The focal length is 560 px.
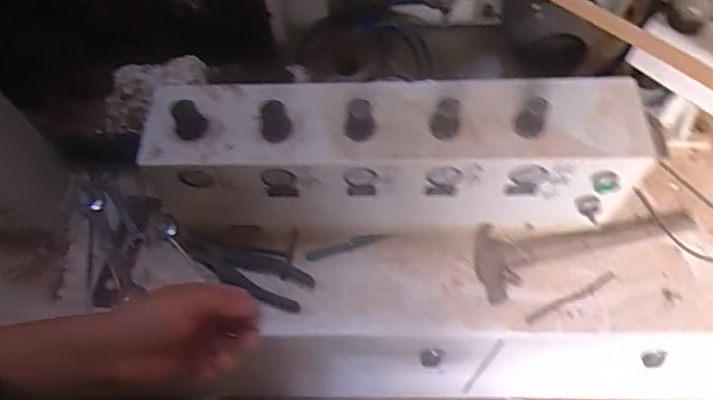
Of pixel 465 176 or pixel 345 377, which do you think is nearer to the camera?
pixel 465 176

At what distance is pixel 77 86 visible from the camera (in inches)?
32.98

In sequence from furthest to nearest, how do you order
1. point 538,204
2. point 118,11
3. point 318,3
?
point 118,11
point 318,3
point 538,204

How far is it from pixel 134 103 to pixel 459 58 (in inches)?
20.86

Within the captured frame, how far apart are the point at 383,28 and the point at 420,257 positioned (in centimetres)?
36.5

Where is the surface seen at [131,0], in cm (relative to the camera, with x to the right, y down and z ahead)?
(-38.8, -34.5, 96.3)

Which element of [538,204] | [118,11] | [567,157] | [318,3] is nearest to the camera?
[567,157]

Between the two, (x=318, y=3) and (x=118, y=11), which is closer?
(x=318, y=3)

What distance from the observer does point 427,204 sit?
71.6 cm

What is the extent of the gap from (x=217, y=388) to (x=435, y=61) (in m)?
0.70

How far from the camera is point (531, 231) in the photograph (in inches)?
30.63

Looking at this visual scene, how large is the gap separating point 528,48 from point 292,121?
385mm

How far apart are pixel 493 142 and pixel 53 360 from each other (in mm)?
478

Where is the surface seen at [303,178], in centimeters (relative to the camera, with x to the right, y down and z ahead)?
(-6.4, -2.6, 66.4)

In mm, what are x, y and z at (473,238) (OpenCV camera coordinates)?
(164, 54, 781)

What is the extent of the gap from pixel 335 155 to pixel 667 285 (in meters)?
0.48

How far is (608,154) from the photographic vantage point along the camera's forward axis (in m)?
0.62

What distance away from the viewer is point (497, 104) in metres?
0.65

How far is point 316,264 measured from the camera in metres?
0.77

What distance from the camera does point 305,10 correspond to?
884mm

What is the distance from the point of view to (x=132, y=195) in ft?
2.70

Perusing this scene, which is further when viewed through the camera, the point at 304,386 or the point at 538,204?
the point at 304,386

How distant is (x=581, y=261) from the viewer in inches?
29.96
